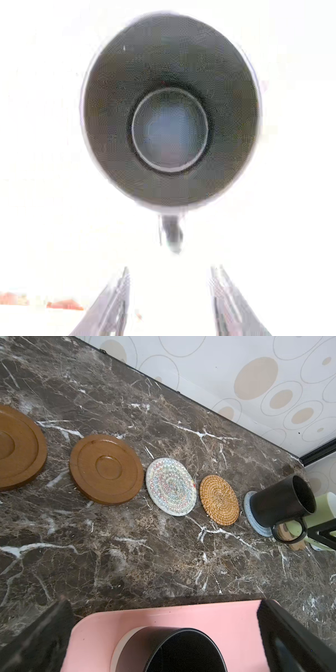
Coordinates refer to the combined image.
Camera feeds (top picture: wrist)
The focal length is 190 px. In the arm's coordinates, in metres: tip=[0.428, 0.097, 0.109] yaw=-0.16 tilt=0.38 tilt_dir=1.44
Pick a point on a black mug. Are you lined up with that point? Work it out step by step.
Black mug: pixel (170, 110)
Spot straight below the gripper: (169, 211)
Gap right in the picture ≈ 0.001 m
Gap up in the picture ≈ 0.091 m
Picture right, in the arm's axes = (cos(yaw), sin(yaw)) = (cos(-0.16), sin(-0.16)) = (0.987, -0.159)
Picture up, in the arm's axes = (-sin(yaw), cos(yaw)) = (0.159, 0.987)
Move = gap right × picture right + gap up × picture up = 0.001 × (0.987, -0.159) + 0.091 × (0.159, 0.987) = (0.015, 0.090) m
New position = tip + move = (0.428, 0.097) + (0.015, 0.090) = (0.443, 0.187) m
Distance to move = √(0.015² + 0.090²) = 0.091 m
Lined up (within 0.02 m)? 0.091 ≥ 0.02, so no
